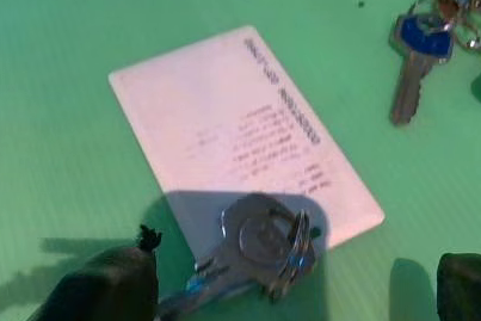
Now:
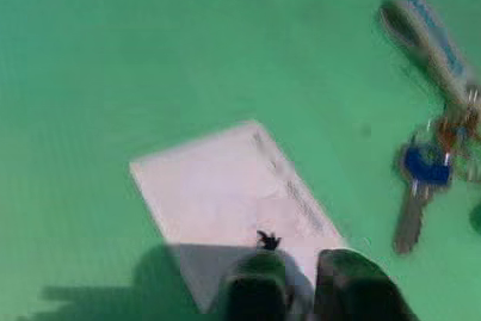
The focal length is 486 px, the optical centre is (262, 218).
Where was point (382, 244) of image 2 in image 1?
[378, 116]
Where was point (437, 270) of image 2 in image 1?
[436, 138]
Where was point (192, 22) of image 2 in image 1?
out of view
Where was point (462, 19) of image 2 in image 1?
out of view
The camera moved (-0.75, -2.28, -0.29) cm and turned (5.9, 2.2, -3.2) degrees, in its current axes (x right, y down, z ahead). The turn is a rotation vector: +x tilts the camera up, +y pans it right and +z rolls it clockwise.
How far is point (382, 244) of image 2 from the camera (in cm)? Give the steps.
Match in image 1: (378, 116)
Lens distortion: small
Without the rotation = (378, 116) rotated by (-5.9, -2.2, 3.2) degrees = (361, 174)
Disparity in y = 174 − 244 = -70 px
Pixels from centre = 174 − 218 = -44 px
Depth = (focal length × move down − pixels from centre × move ahead) / disparity = (486 × (-2.28) − (-44) × (-0.29)) / (-70) = (-1108.08 − 12.76) / (-70) = -1120.84 / (-70) = 16.0 cm
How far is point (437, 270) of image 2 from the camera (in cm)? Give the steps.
Match in image 1: (436, 138)
Lens distortion: small
Without the rotation = (436, 138) rotated by (-5.9, -2.2, 3.2) degrees = (416, 198)
Disparity in y = 198 − 270 = -72 px
Pixels from centre = 198 − 218 = -20 px
Depth = (focal length × move down − pixels from centre × move ahead) / disparity = (486 × (-2.28) − (-20) × (-0.29)) / (-72) = (-1108.08 − 5.8) / (-72) = -1113.88 / (-72) = 15.5 cm
